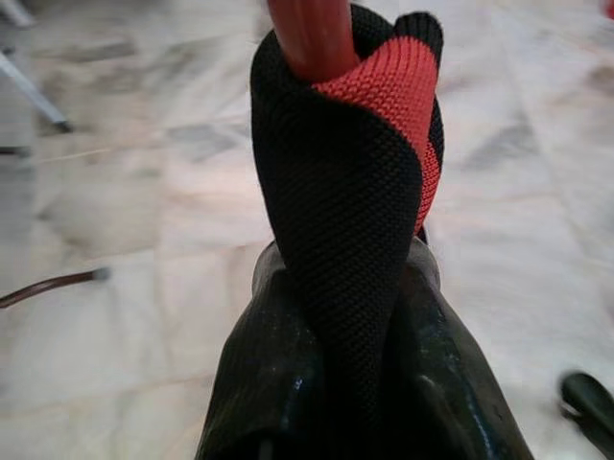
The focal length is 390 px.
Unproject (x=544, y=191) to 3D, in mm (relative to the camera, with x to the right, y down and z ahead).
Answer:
(493, -78, 819)

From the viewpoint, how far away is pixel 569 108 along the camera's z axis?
0.884 meters

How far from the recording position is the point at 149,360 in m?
0.766

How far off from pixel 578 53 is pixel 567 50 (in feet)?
0.087

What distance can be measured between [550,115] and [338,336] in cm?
102.3

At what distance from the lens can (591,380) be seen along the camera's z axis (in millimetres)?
634

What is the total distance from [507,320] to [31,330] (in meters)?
0.967

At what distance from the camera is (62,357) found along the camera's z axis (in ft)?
2.614

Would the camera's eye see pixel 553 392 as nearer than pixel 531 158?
Yes

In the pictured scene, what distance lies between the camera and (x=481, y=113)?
35.19 inches

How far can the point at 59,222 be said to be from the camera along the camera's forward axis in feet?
2.899

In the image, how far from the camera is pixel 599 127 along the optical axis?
0.861 m

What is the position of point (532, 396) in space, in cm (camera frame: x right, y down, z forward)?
(36.9, 28.3, 64.4)

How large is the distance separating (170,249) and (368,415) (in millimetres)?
838

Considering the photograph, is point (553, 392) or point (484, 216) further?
point (484, 216)

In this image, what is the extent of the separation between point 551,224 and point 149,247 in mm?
847

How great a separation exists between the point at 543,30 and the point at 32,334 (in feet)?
4.600

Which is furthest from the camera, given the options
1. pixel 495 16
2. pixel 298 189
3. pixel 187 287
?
pixel 495 16

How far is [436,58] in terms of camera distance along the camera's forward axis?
60mm

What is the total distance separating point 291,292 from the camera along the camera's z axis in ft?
0.211

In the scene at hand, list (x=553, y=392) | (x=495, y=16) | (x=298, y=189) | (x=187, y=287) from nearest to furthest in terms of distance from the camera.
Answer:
(x=298, y=189) → (x=553, y=392) → (x=187, y=287) → (x=495, y=16)

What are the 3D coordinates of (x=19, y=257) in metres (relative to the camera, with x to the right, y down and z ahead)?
(-0.659, 0.067, 0.863)
